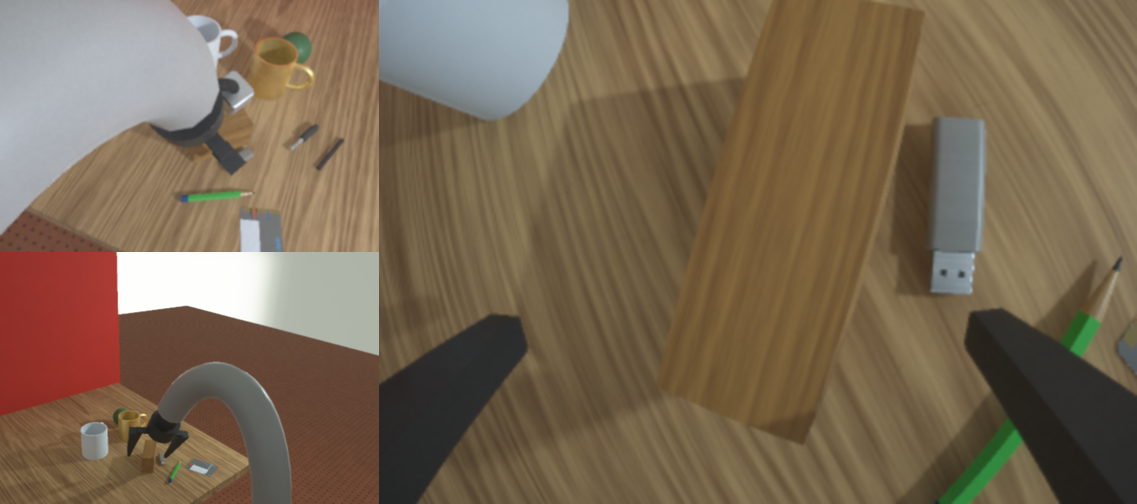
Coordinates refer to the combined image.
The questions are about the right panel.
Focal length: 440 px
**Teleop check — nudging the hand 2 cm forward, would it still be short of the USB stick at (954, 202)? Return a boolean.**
true

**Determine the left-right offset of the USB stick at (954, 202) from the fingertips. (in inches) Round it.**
right 2 in

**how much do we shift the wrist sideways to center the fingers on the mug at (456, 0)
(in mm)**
left 101 mm

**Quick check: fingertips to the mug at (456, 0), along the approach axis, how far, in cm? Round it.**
5 cm

